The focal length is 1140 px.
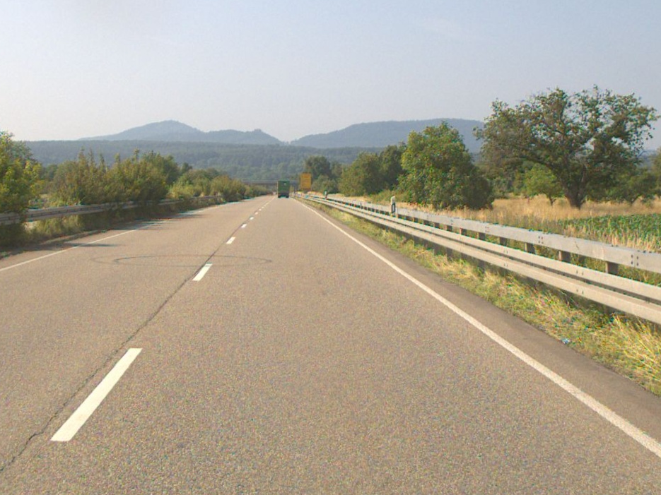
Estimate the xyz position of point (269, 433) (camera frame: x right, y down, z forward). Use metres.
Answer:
(-0.38, 1.09, 7.11)

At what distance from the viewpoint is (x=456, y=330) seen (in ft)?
41.2

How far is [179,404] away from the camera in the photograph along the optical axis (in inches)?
323

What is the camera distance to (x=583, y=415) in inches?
312

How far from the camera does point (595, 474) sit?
250 inches

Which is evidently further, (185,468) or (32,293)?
(32,293)

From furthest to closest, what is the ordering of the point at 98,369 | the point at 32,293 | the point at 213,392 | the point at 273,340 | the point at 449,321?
the point at 32,293 → the point at 449,321 → the point at 273,340 → the point at 98,369 → the point at 213,392

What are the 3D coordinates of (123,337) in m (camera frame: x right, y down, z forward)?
(-2.13, 0.87, 11.72)

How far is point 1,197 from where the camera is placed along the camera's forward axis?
90.6 feet

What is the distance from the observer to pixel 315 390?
876 cm

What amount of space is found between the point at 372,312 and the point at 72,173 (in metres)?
28.4

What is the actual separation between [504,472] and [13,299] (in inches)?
422

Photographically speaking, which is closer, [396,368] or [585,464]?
[585,464]

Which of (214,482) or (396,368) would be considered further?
(396,368)

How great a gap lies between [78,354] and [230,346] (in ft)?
4.94

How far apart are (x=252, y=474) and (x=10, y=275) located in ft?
46.7

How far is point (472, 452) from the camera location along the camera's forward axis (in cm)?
685

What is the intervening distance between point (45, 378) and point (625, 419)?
179 inches

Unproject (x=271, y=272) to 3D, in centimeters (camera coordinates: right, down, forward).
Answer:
(-107, 42, 2066)

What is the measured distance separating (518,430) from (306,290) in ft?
31.8

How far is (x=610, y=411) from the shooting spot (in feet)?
26.7

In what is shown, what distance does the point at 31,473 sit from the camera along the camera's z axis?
618 cm

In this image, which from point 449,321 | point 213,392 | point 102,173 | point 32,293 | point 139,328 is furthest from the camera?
point 102,173
